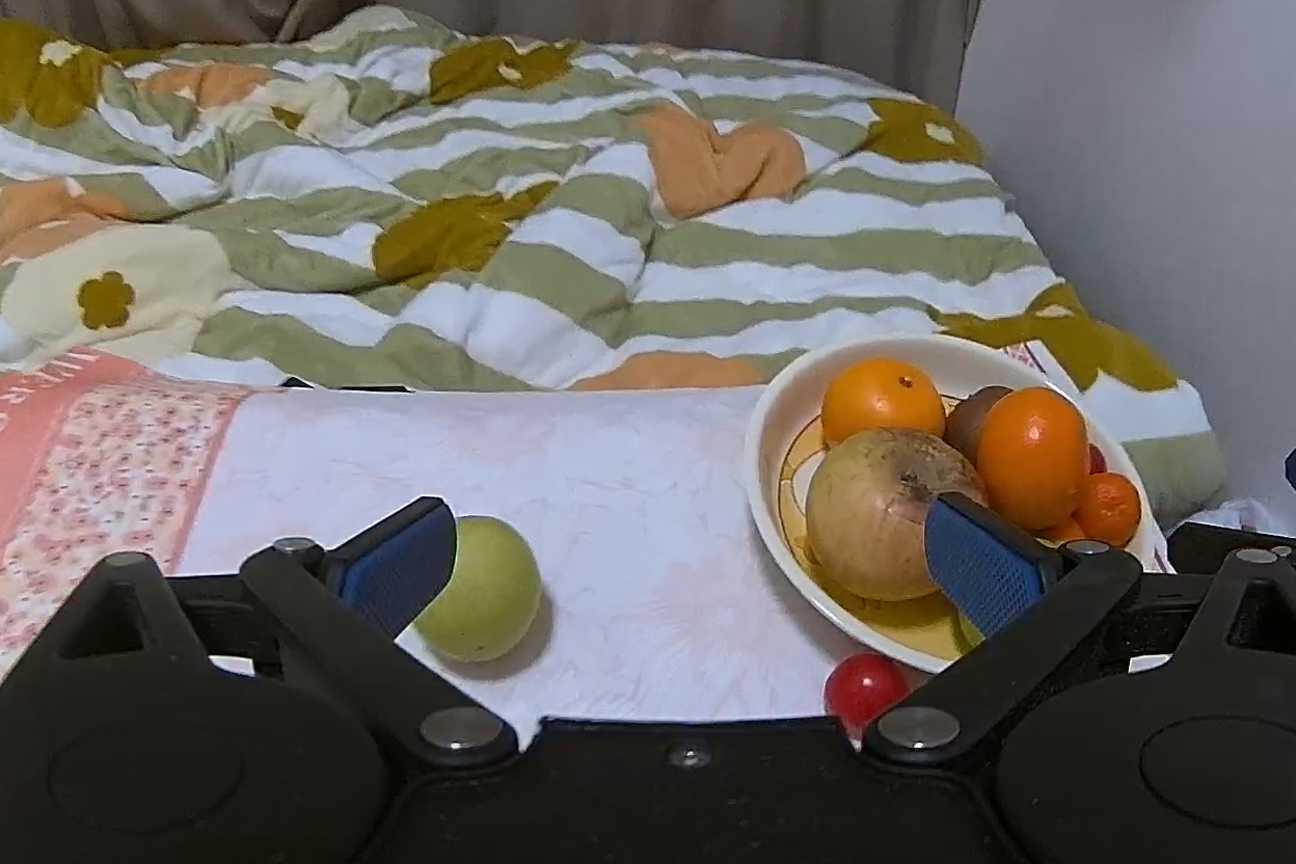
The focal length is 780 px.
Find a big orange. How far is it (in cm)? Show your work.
Location: (874, 395)
Endpoints: (821, 404), (938, 393)
Apparent size = sqrt((938 - 821)^2 + (404 - 393)^2) = 118 px
Physical size ≈ 5.5 cm
Distance = focal length * physical size / apparent size = 780 * 5.5 / 118 = 36.4 cm
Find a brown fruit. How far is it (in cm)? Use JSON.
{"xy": [874, 488], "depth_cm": 28.1}
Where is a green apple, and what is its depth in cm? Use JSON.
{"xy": [482, 615], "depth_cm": 25.5}
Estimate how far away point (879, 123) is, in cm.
108.2
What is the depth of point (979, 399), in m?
0.361
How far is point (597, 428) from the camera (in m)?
0.379
